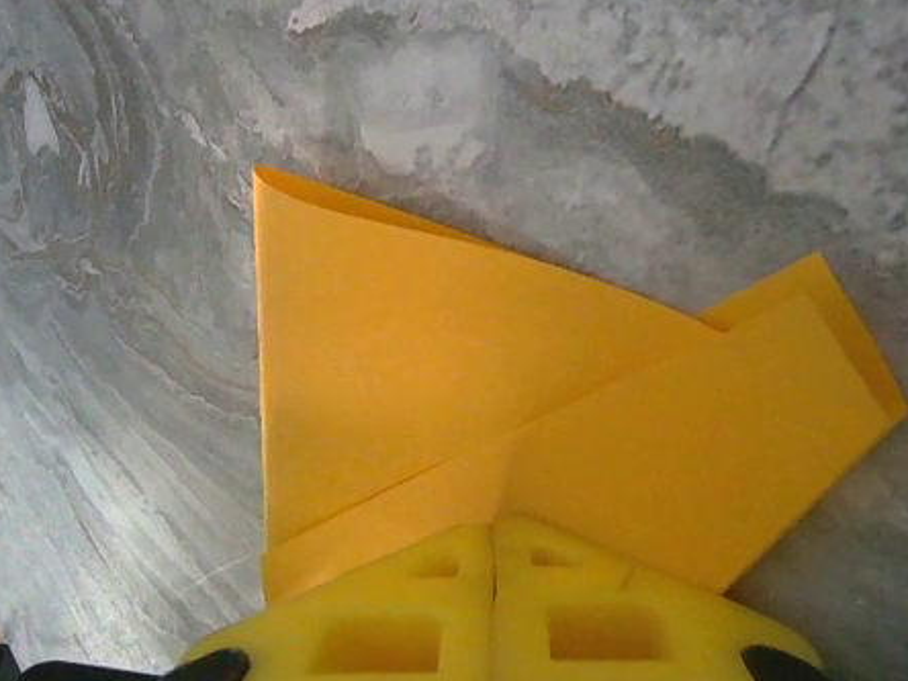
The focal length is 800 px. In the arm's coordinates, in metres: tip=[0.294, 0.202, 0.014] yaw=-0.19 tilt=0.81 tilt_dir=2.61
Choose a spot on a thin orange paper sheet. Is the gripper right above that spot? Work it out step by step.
Thin orange paper sheet: at (440, 365)
Going straight down, the gripper lands at: (511, 552)
Offset right in the image ~ -0.008 m
Offset up in the image ~ 0.022 m
Image right, in the arm's axes = (cos(yaw), sin(yaw)) = (cos(-0.19), sin(-0.19)) = (0.982, -0.189)
Image up, in the arm's axes = (-sin(yaw), cos(yaw)) = (0.189, 0.982)
Move = offset right * image right + offset up * image up = -0.008 * (0.982, -0.189) + 0.022 * (0.189, 0.982) = (-0.004, 0.023) m
Target = tip + move = (0.294, 0.202) + (-0.004, 0.023) = (0.290, 0.225) m
Distance to move = sqrt((-0.004)**2 + 0.023**2) = 0.023 m
Lined up (within 0.02 m)? 0.023 >= 0.02, so no
